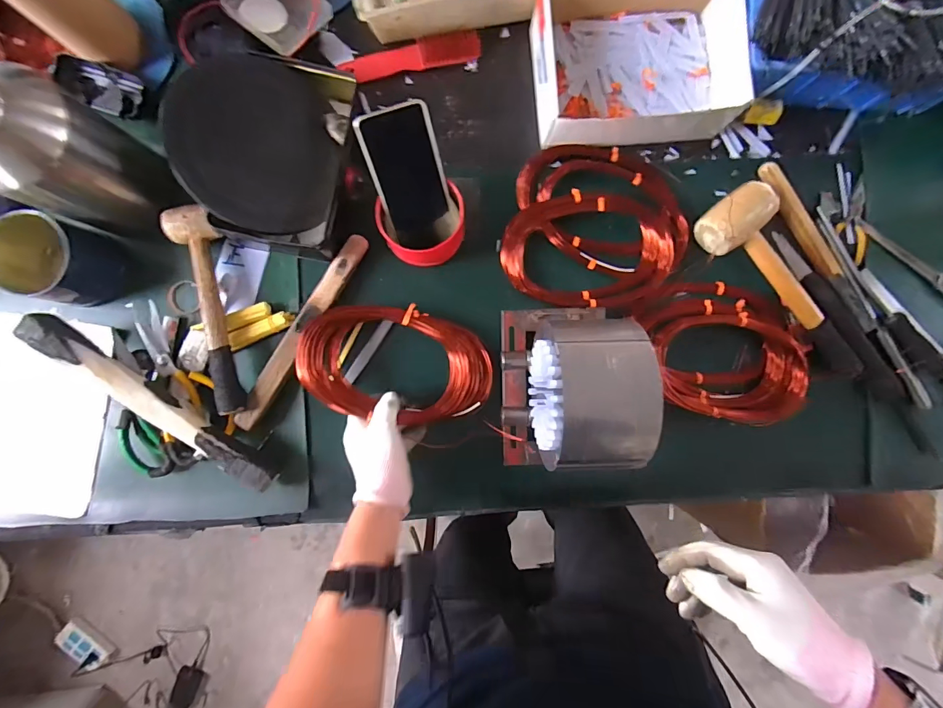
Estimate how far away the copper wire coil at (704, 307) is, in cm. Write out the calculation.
Edge pixels: (654, 349), (807, 349)
Real span ≈ 20.2 cm
Span in the image = 807 − 654 = 153 px
Focal length ≈ 410 px
Distance from the camera = focal length × real span ÷ span in the image = 410 × 20.2 ÷ 153 = 54.1 cm
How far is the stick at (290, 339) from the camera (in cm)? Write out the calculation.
Edge pixels: (360, 236), (241, 428)
Real span ≈ 29.2 cm
Span in the image = √((360 − 241)² + (428 − 236)²) = 226 px
Distance from the camera = focal length × real span ÷ span in the image = 410 × 29.2 ÷ 226 = 53.0 cm
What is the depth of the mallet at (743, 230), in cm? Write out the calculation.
Edge pixels: (697, 220), (824, 319)
Real span ≈ 20.9 cm
Span in the image = √((824 − 697)² + (319 − 220)²) = 161 px
Distance from the camera = focal length × real span ÷ span in the image = 410 × 20.9 ÷ 161 = 53.2 cm
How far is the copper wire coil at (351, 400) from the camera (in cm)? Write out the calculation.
Edge pixels: (295, 365), (492, 365)
Real span ≈ 25.3 cm
Span in the image = 492 − 295 = 197 px
Distance from the camera = focal length × real span ÷ span in the image = 410 × 25.3 ÷ 197 = 52.7 cm
